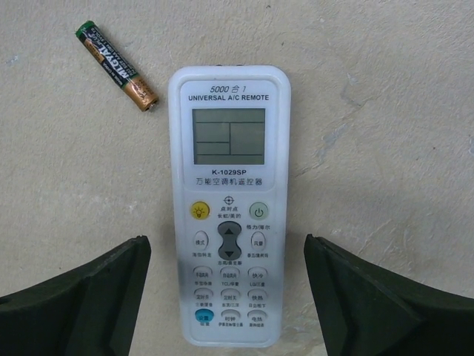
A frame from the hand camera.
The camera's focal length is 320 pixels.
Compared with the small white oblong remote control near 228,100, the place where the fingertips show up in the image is lower.
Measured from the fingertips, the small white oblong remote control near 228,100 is 2.4 inches away.
